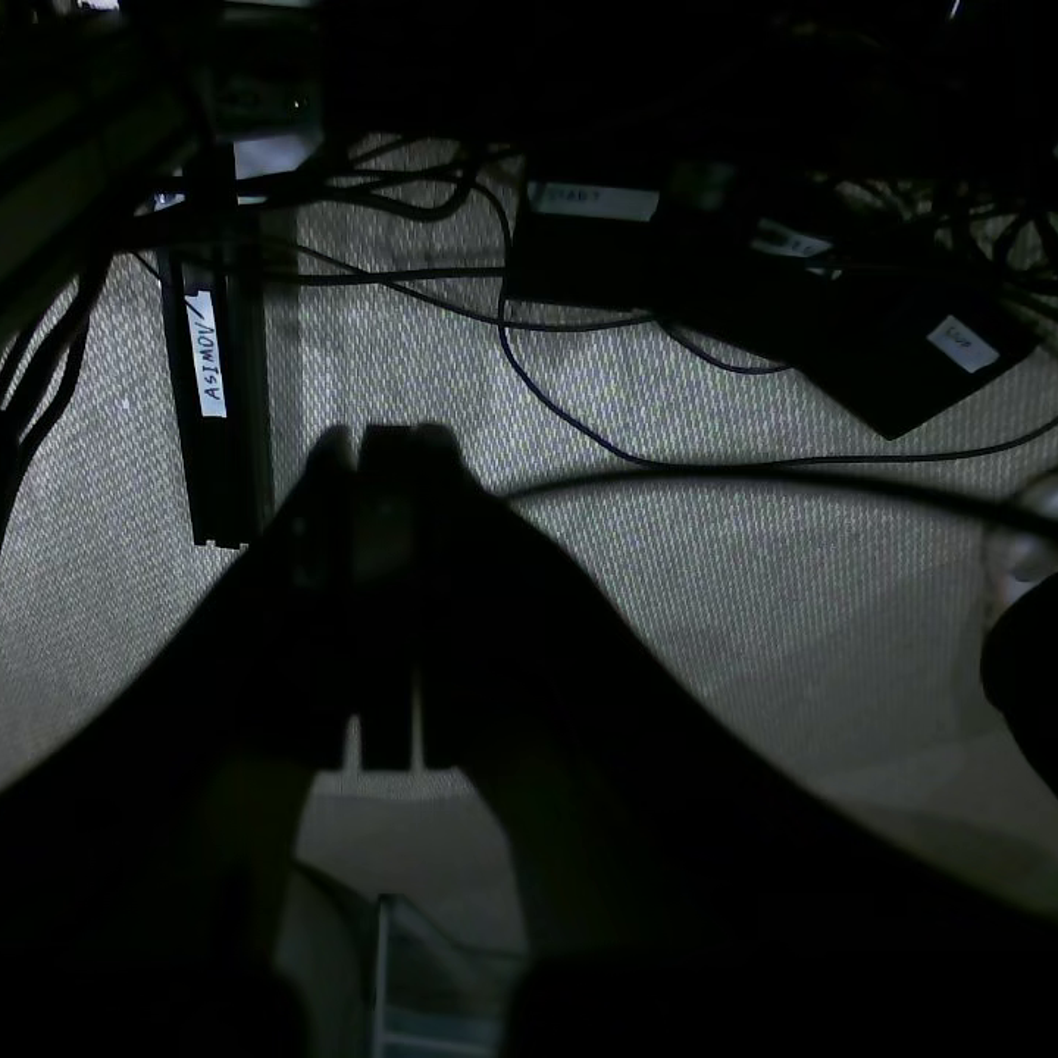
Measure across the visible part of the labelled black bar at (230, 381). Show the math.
Actual span ≈ 7.0 cm
Endpoints: (172, 385), (266, 379)
Span in the image = √((266 - 172)² + (385 - 379)²) = 94 px
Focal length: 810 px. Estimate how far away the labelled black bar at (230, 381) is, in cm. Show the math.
Distance from the camera = focal length × actual span / span in the image = 810 × 7.0 / 94 = 60.3 cm
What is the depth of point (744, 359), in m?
0.636
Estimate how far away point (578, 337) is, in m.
0.632
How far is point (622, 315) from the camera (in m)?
0.619
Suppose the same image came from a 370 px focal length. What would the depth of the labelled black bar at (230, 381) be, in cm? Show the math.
Distance from the camera = focal length × actual span / span in the image = 370 × 7.0 / 94 = 27.6 cm
